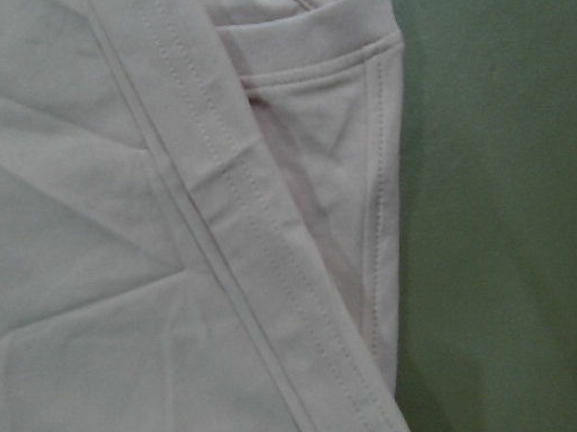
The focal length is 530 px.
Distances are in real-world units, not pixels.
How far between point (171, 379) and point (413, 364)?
0.251 ft

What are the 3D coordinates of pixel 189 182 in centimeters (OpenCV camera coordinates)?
(-3.1, -1.1, 16.6)

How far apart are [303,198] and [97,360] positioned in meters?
0.082

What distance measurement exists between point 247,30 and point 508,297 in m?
0.119

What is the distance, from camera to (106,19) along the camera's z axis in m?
0.166

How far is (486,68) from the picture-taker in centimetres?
16.5

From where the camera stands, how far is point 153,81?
16.6 cm

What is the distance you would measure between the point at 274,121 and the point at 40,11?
82 mm

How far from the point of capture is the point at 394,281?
0.167 meters

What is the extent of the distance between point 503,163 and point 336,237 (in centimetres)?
5.9

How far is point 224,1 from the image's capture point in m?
0.166

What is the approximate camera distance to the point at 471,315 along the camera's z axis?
167 millimetres

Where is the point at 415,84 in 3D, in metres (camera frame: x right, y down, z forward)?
(0.041, -0.042, 0.166)

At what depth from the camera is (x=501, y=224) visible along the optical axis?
16.6 cm

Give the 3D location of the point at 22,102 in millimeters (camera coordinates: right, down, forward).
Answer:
(-84, -36, 168)

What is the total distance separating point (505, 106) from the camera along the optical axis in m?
0.165

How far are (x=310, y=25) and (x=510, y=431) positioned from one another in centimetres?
14.3

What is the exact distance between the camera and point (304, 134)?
16.6 cm
